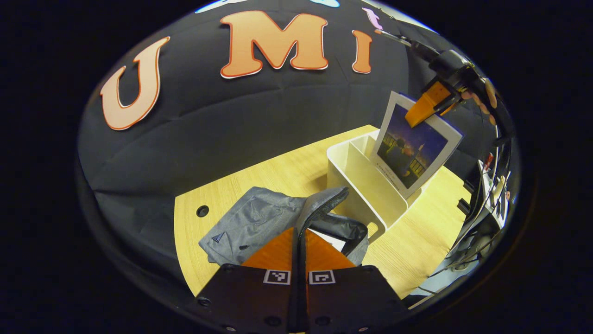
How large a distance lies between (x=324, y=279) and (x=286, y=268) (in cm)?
2.6

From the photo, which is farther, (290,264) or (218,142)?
(218,142)

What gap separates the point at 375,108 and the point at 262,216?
2.895 ft

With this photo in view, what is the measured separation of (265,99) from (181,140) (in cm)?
30.9

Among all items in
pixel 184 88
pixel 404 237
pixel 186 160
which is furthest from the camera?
pixel 186 160

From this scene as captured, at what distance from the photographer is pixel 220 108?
14.20 inches

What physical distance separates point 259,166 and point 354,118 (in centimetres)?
58.2

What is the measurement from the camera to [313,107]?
0.545 meters

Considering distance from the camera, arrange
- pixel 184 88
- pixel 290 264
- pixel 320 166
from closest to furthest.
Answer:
pixel 290 264
pixel 184 88
pixel 320 166

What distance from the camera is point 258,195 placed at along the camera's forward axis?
1.510ft

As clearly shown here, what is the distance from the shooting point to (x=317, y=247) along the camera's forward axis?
0.328ft

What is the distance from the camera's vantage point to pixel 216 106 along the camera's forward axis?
1.142ft

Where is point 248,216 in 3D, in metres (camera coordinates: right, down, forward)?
(-0.139, 0.156, 0.401)

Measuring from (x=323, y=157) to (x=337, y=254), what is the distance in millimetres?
574

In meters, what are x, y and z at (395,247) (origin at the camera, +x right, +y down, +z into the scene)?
(0.284, 0.251, 0.296)

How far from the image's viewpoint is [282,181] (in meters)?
0.546

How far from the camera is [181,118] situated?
30.6 centimetres

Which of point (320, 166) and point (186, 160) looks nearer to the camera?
point (186, 160)

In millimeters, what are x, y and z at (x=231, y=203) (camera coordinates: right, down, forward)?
(-229, 137, 479)

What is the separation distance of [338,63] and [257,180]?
621 millimetres

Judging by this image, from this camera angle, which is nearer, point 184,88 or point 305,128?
point 184,88

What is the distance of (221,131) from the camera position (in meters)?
0.420

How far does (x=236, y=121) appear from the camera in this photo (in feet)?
1.399
